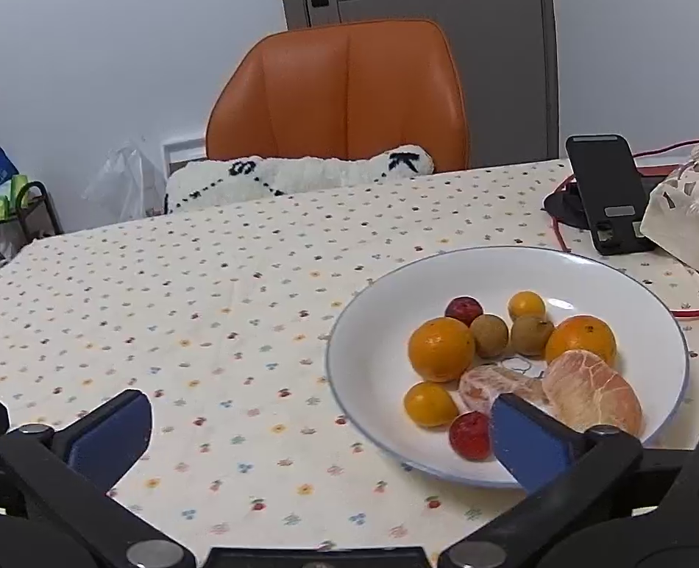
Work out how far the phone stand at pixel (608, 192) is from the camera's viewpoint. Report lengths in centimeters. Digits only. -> 43.6
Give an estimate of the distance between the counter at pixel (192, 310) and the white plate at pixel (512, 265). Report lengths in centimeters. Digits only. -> 25.2
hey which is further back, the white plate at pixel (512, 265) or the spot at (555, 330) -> white plate at pixel (512, 265)
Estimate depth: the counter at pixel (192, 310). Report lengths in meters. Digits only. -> 0.435
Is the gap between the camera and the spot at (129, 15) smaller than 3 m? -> yes
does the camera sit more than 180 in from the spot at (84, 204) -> no
